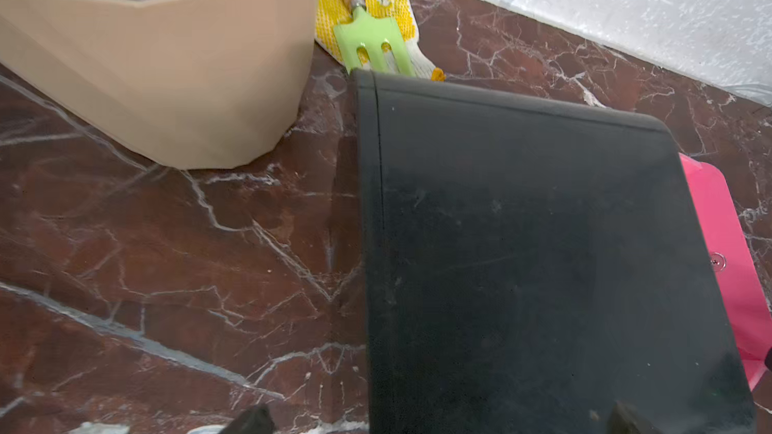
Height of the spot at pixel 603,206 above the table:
18.4 cm.
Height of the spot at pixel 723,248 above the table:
11.1 cm.
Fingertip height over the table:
20.9 cm.
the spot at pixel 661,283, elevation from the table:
18.4 cm.
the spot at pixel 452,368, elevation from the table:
18.5 cm.
